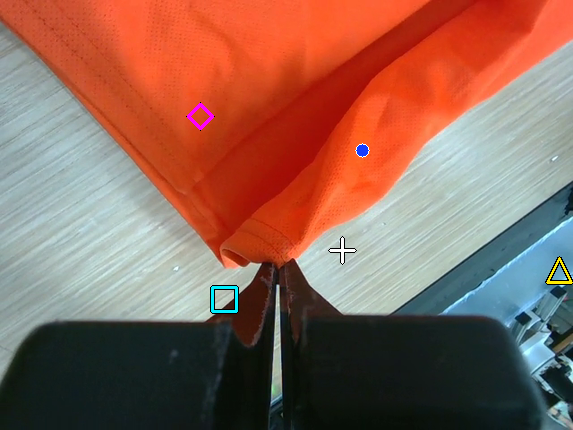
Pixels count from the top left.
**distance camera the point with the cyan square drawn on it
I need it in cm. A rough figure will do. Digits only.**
27

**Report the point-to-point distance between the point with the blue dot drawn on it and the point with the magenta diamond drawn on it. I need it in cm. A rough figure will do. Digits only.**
8

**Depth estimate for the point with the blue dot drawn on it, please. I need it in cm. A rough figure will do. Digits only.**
18

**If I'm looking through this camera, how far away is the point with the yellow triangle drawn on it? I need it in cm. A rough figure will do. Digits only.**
78

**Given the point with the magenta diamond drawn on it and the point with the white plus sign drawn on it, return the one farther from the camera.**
point with the white plus sign drawn on it

